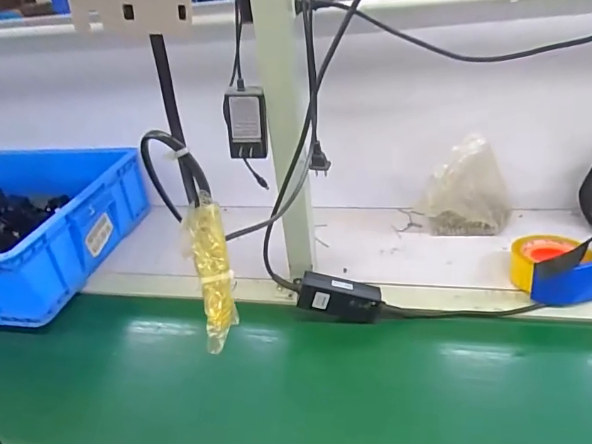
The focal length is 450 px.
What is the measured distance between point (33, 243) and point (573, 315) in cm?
80.0

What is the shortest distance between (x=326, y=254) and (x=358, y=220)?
152 millimetres

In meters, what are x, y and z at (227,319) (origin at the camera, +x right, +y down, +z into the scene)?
(-0.033, 0.048, 0.220)

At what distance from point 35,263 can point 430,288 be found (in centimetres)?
61.5

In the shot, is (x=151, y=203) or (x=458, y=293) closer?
(x=458, y=293)

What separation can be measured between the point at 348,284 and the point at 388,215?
30.6 cm

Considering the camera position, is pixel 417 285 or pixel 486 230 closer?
pixel 417 285

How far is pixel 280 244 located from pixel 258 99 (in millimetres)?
208

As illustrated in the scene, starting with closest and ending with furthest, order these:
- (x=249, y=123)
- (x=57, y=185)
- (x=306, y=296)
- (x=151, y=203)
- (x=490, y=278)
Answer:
(x=249, y=123) < (x=306, y=296) < (x=490, y=278) < (x=151, y=203) < (x=57, y=185)

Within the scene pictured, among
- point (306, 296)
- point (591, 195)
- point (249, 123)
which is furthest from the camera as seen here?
point (591, 195)

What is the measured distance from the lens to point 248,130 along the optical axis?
21.94 inches

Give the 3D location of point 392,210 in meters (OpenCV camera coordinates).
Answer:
(0.199, -0.024, 0.924)

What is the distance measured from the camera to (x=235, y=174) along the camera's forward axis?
1.078 meters

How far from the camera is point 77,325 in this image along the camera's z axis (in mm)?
719

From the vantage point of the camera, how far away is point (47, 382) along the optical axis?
0.671 metres

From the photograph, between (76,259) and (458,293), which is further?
(76,259)

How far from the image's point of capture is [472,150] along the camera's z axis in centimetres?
74.1

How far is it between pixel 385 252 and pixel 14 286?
0.603 m

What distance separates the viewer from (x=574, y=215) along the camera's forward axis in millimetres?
827

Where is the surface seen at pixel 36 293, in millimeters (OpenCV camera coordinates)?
(-405, 111, 701)

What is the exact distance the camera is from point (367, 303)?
64.1 centimetres

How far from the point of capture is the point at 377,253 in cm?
79.6

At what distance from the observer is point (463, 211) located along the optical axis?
774 millimetres
